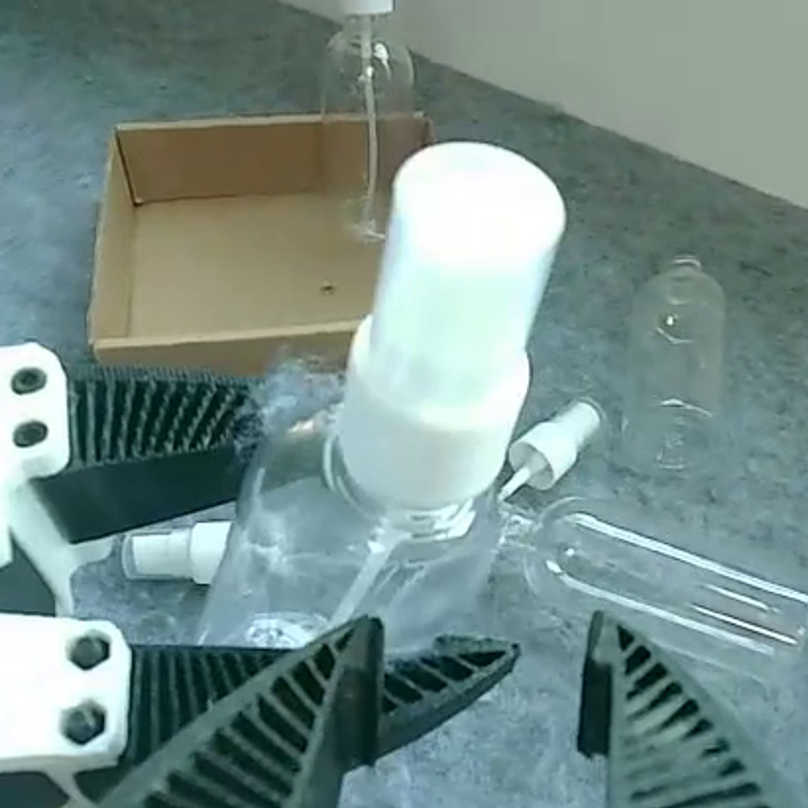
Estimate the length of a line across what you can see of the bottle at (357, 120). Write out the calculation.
Real span ≈ 4.0 cm
Edge pixels: (323, 120), (411, 120)
Span in the image = 411 − 323 = 88 px
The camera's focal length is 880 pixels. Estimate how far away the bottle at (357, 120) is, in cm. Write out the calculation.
Depth = focal length × real span ÷ span in the image = 880 × 4.0 ÷ 88 = 40.0 cm
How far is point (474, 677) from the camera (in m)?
0.146
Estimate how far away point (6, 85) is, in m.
0.503
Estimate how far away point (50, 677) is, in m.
0.120
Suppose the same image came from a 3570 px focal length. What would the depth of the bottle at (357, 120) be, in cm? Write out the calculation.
Depth = focal length × real span ÷ span in the image = 3570 × 4.0 ÷ 88 = 162.3 cm
